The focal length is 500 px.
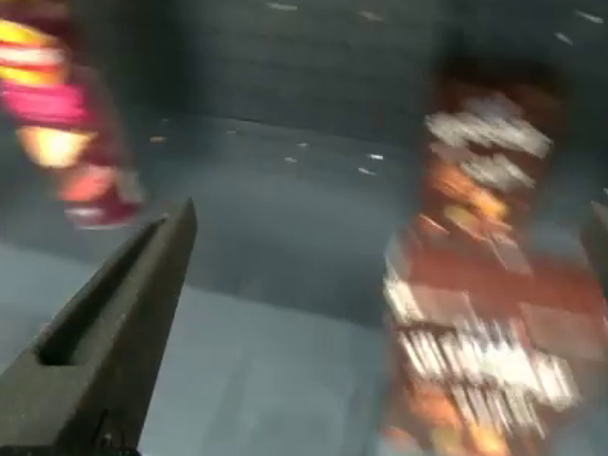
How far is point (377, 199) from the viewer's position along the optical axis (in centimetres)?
44.9

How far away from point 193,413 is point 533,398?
211 mm

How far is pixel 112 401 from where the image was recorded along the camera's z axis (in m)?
0.082

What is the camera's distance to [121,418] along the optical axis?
3.34 inches

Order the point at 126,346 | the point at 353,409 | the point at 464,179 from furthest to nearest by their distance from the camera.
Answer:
the point at 464,179 > the point at 353,409 > the point at 126,346

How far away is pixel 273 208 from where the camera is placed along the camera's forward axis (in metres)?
0.454

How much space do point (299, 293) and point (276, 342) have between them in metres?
0.045

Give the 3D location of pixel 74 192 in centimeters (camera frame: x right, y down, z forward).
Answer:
(-18.8, -3.0, 43.3)

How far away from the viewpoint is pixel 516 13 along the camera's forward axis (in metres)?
0.366

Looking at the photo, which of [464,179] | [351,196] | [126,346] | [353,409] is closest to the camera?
[126,346]

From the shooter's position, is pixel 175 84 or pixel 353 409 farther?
pixel 175 84

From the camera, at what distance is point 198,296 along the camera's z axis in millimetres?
397

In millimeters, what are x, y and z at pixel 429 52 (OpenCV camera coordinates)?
(106, -147, 410)

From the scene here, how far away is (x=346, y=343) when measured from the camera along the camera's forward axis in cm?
35.4

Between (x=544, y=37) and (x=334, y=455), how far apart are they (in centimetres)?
34.2

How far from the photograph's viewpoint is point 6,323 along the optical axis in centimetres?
39.4

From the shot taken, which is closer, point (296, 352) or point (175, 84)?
point (296, 352)

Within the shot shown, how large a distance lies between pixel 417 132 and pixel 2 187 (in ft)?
1.299

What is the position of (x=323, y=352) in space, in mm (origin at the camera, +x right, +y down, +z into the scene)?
(15, 88, 351)

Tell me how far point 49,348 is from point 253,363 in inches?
11.05

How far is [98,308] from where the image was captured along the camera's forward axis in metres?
0.090

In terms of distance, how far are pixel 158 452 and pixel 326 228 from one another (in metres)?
0.211

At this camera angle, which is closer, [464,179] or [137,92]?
[464,179]
